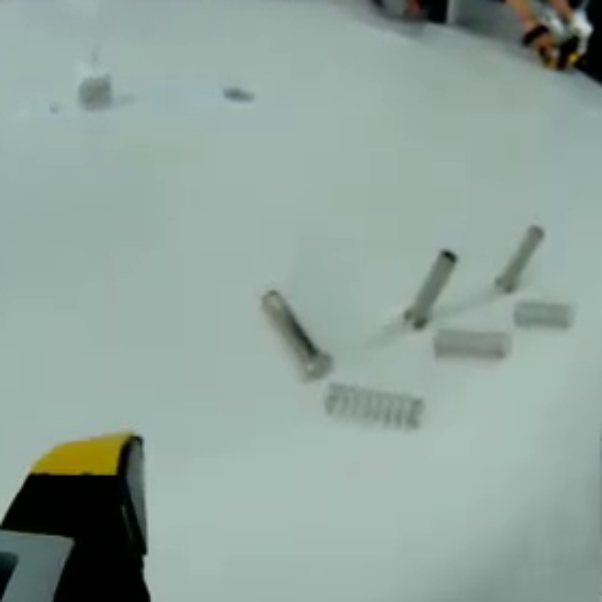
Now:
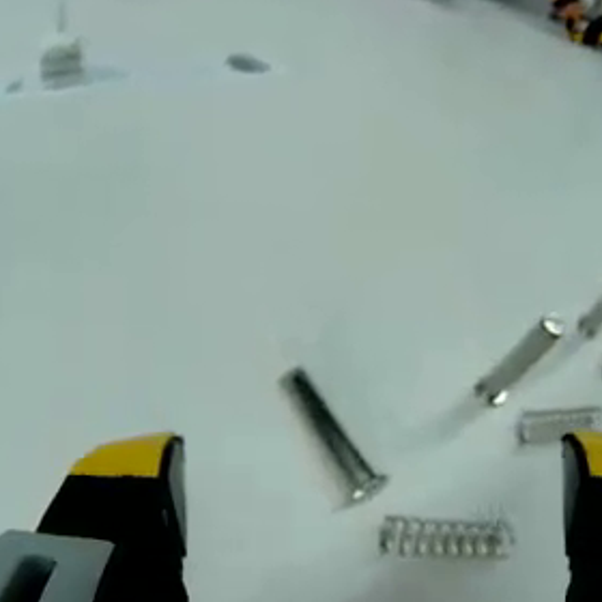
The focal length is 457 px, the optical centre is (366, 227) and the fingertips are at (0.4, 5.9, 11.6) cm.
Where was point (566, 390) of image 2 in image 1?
[481, 321]
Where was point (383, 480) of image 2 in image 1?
[330, 361]
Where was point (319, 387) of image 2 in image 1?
[288, 303]
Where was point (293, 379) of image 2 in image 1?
[268, 298]
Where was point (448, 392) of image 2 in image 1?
[385, 314]
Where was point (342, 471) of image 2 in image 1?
[302, 353]
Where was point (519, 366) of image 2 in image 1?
[431, 293]
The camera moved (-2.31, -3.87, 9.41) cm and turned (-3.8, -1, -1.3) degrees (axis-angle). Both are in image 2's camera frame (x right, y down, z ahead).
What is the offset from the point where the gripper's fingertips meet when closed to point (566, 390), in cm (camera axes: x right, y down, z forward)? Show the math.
Match in image 1: (481, 321)
Lens distortion: too large to triangulate
Estimated depth ≈ 21.8 cm
Right of the camera ≈ 10.7 cm
Down from the camera ≈ 8.8 cm
Offset = (right, down, depth) - fingertips = (10.7, 8.8, 21.8) - (0.4, 5.9, 11.6) = (10.3, 2.9, 10.2) cm
Is that point where the fingertips would close? no
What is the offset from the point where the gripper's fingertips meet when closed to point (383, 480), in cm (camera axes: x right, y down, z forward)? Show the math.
Match in image 1: (330, 361)
Lens distortion: too large to triangulate
Estimated depth ≈ 15.0 cm
Right of the camera ≈ 0.6 cm
Down from the camera ≈ 9.3 cm
Offset = (right, down, depth) - fingertips = (0.6, 9.3, 15.0) - (0.4, 5.9, 11.6) = (0.2, 3.4, 3.4) cm
Is that point where the fingertips would close? no
